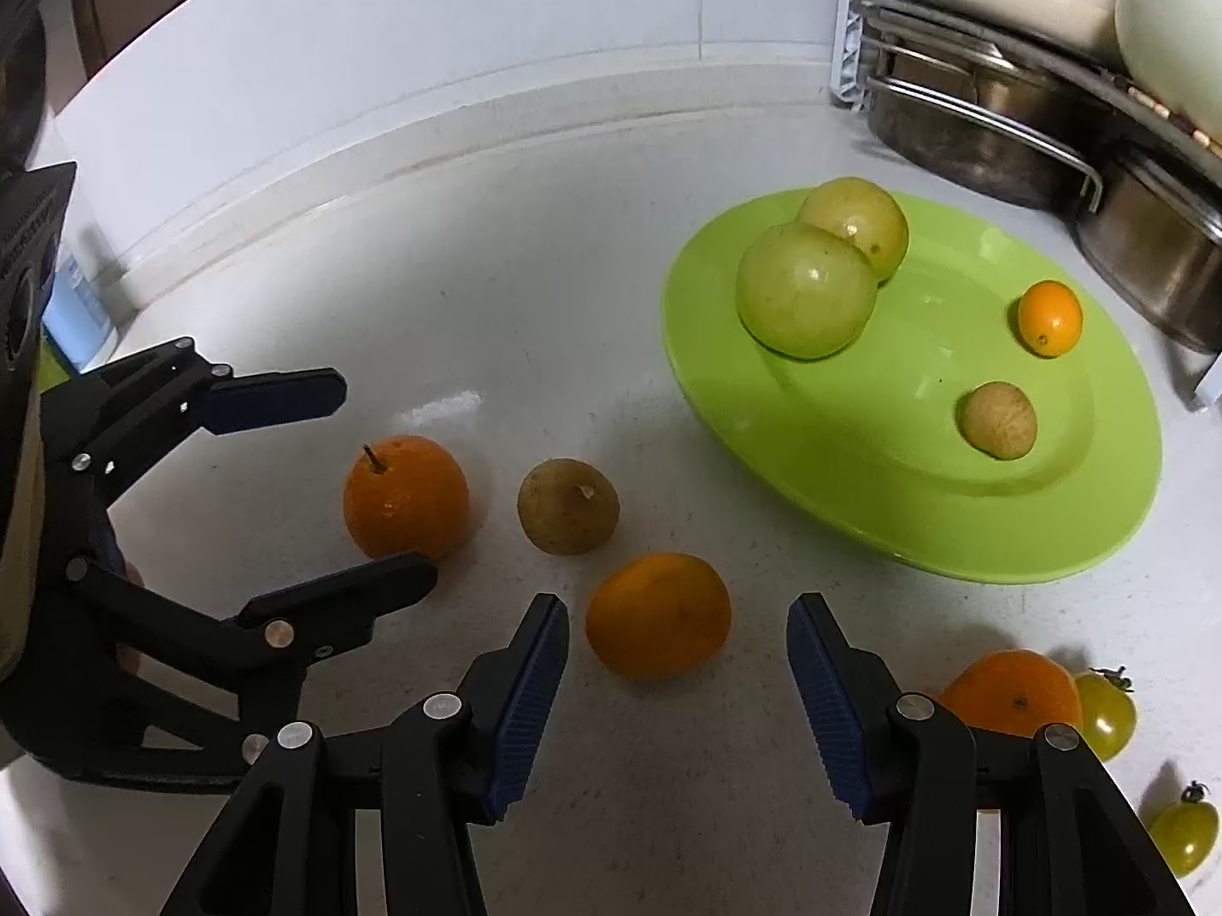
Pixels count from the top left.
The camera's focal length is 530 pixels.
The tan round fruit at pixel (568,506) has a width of 0.029 metres.
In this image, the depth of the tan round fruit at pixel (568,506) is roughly 0.137 metres.
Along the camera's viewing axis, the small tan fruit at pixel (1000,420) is 0.149 metres out.
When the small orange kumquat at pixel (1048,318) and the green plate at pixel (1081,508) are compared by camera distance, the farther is the small orange kumquat.
